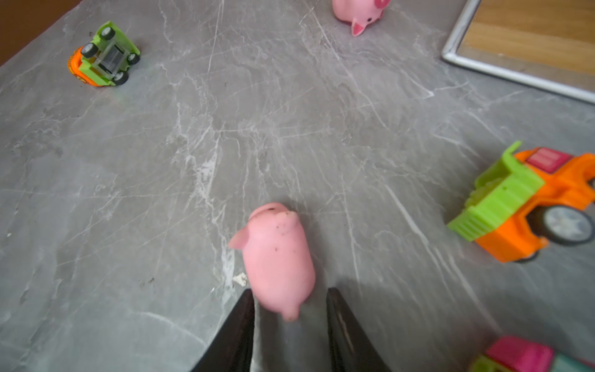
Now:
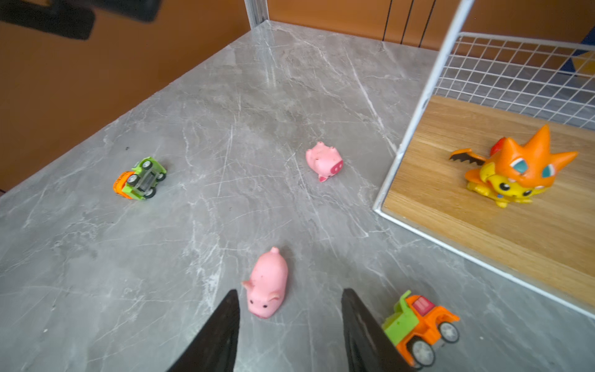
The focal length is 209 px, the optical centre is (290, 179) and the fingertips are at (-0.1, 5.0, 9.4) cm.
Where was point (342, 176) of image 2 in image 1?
[387, 26]
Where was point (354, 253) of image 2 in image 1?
[412, 118]
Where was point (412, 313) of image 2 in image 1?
[530, 172]
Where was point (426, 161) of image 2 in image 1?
out of view
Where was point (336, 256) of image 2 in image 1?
[384, 125]
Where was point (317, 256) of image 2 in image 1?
[354, 127]
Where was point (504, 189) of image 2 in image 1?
out of view
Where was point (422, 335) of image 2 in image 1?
[556, 200]
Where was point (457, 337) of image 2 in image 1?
out of view
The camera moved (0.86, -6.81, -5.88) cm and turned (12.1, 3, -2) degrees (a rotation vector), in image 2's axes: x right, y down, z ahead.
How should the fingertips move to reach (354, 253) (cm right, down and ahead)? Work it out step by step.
In image 1: (412, 118)
Lens distortion: small, but non-square pixels can throw off triangulation
Depth by eye ≈ 19.4 cm
Right of the camera ≈ 6.0 cm
Down from the camera ≈ 6.4 cm
Offset = (right, down, depth) - fingertips = (6.0, 6.4, 19.4) - (-0.1, 5.0, 9.4) = (6.1, 1.4, 10.0) cm
If I closed now, would that point be between the fingertips? no
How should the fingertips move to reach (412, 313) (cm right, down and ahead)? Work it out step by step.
In image 1: (530, 172)
Lens distortion: small
Without the rotation = (530, 172) rotated by (-12.1, -3, 2) degrees = (510, 224)
Shift in x = 510 - 412 = 98 px
Pixels from centre = 510 - 290 = 220 px
Depth = (focal length * move right - pixels from centre * move ahead) / shift = (209 * 0.86 - 220 * (-5.88)) / 98 = (179.74 - (-1293.6)) / 98 = 1473.34 / 98 = 15.0 cm
Right of the camera ≈ 8.8 cm
Down from the camera ≈ 9.0 cm
Offset = (right, down, depth) - fingertips = (8.8, 9.0, 15.0) - (-0.1, 5.0, 9.4) = (8.9, 4.0, 5.6) cm
If I closed now, would that point be between the fingertips? no
